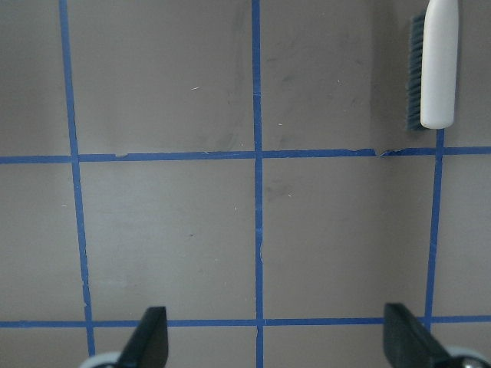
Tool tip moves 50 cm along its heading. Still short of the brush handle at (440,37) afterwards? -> No.
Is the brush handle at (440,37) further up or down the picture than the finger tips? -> Up.
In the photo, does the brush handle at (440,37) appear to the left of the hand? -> No.
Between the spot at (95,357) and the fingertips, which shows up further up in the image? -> The fingertips.
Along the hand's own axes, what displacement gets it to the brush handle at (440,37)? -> Right: 19.9 cm, up: 19.5 cm, forward: 25.4 cm.
